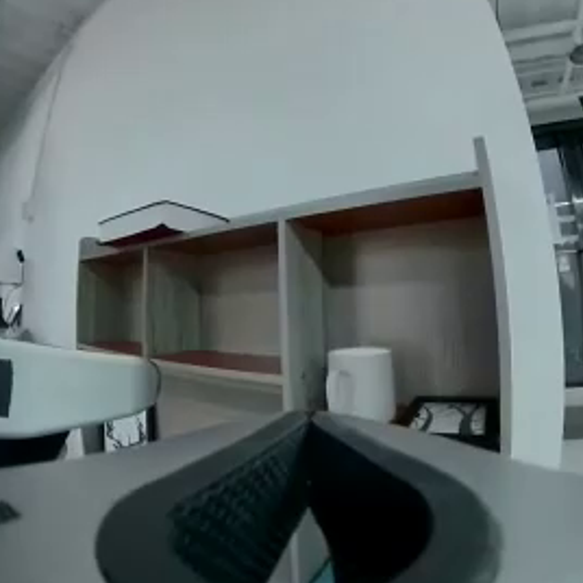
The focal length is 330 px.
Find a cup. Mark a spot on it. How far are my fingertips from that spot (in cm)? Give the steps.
Where the fingertips would meet: pixel (298, 410), depth ≈ 10.7 cm
Cup: pixel (360, 381), depth ≈ 36.0 cm
Ahead = object depth − fingertip depth = 36.0 − 10.7 = 25.3 cm
Right of the fingertips ≈ 5.4 cm
Down from the fingertips ≈ 9.1 cm
Straight-line distance = √(ahead² + right² + down²) = √(25.3² + 5.4² + 9.1²) = 27.4 cm
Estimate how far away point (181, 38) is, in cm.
84.9
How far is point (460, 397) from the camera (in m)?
0.41
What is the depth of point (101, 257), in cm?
66.4
